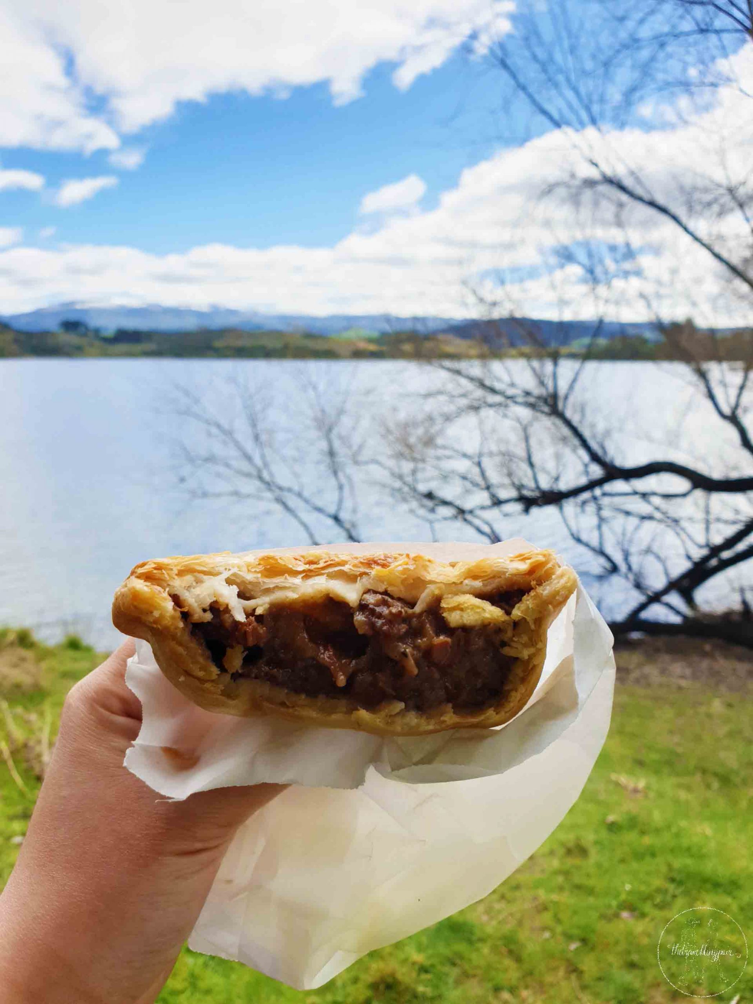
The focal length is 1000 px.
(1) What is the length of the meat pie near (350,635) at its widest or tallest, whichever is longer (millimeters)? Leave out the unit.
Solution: 90
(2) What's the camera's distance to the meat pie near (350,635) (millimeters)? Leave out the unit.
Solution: 213
